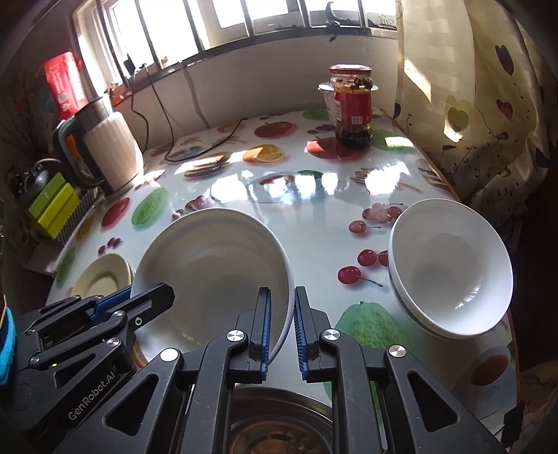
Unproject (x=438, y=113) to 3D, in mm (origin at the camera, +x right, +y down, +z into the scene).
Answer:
(323, -250, 289)

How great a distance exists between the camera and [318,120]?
41.7 cm

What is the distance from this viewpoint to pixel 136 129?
510 millimetres

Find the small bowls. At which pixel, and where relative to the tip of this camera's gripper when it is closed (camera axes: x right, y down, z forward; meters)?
[450, 265], offset (0.146, -0.012, 0.010)

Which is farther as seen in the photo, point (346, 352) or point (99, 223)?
point (99, 223)

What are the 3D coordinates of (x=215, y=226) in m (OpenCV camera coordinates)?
(-0.044, -0.008, 0.144)

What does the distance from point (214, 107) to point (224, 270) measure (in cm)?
53.5

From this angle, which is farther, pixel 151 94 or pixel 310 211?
pixel 151 94

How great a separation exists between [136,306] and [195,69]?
58.8 centimetres

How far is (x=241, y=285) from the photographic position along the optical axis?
0.143 meters

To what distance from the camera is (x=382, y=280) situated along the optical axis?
0.172 meters

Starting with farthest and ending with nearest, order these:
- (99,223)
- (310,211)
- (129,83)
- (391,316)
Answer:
1. (129,83)
2. (99,223)
3. (310,211)
4. (391,316)

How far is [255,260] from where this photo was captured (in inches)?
5.53

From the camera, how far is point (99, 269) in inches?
8.40

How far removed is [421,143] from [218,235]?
0.468m

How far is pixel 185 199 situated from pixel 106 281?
6.83 inches

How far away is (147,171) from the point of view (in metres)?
0.433

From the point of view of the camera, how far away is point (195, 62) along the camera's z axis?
15.48 inches
